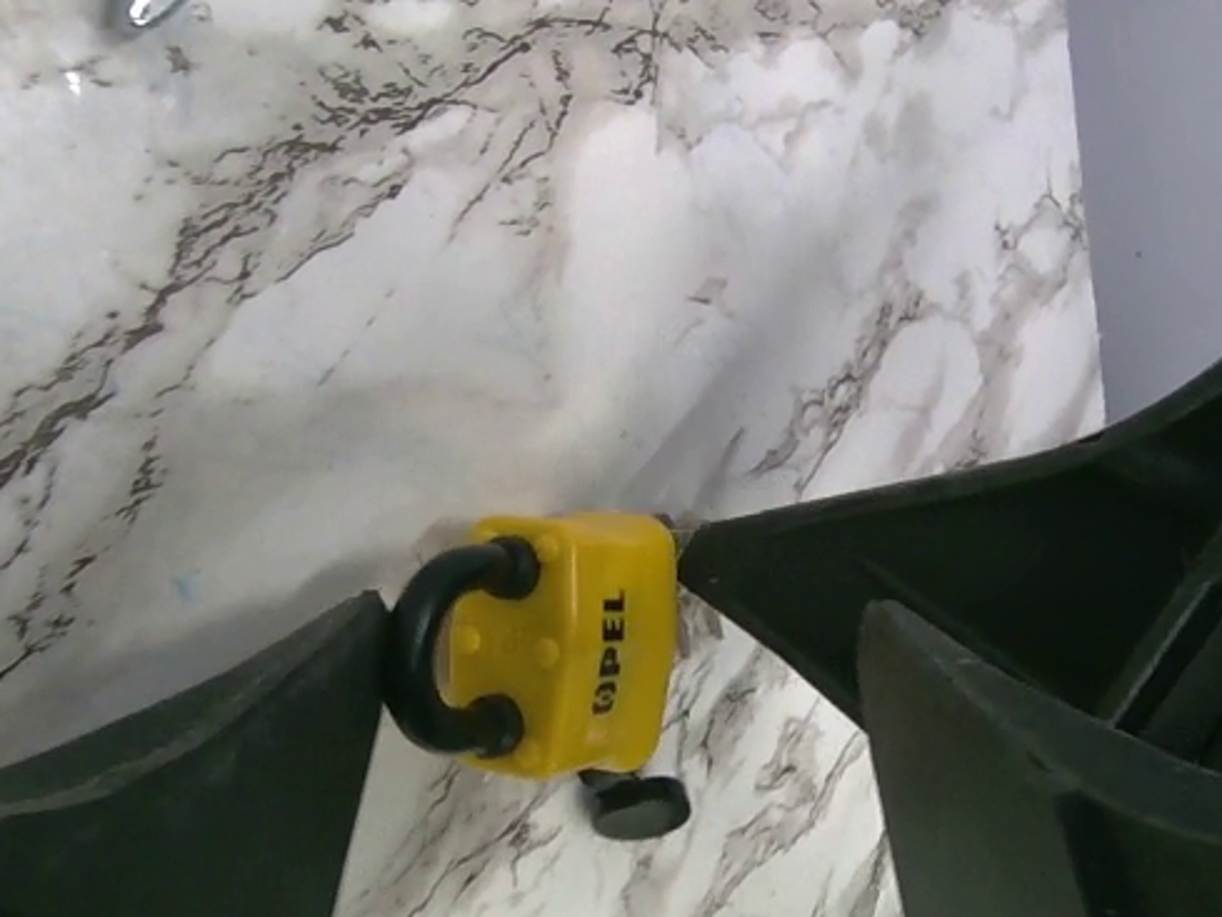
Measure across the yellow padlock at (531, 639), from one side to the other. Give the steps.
True span: about 4.4 cm
Edge pixels: (527, 518), (537, 778)
Apparent span = sqrt((537 - 527)^2 + (778 - 518)^2) = 260 px
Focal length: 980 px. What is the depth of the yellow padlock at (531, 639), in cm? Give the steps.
Distance from the camera = focal length * true span / apparent span = 980 * 4.4 / 260 = 16.6 cm
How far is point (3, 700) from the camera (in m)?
0.130
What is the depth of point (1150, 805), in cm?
7.3
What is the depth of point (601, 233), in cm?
20.3
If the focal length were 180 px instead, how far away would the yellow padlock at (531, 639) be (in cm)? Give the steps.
Distance from the camera = focal length * true span / apparent span = 180 * 4.4 / 260 = 3.0 cm
